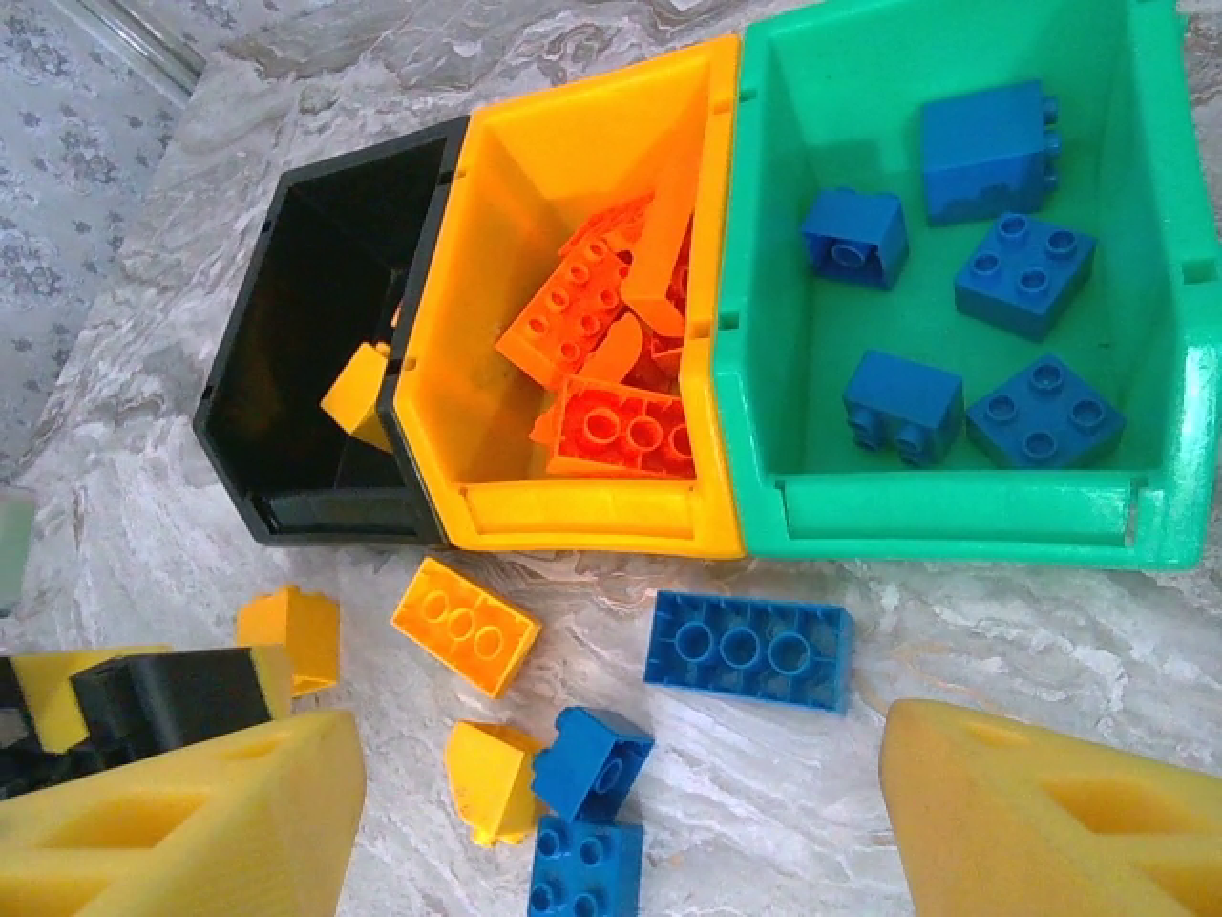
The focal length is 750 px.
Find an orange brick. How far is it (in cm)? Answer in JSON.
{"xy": [472, 631], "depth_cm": 29.2}
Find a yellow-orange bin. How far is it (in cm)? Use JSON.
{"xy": [548, 157], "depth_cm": 32.4}
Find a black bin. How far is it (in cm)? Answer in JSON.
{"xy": [340, 256], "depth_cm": 39.6}
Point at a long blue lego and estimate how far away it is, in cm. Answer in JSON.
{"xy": [745, 648], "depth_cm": 24.8}
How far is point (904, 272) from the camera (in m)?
0.28
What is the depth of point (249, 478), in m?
0.34
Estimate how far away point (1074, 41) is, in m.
0.23
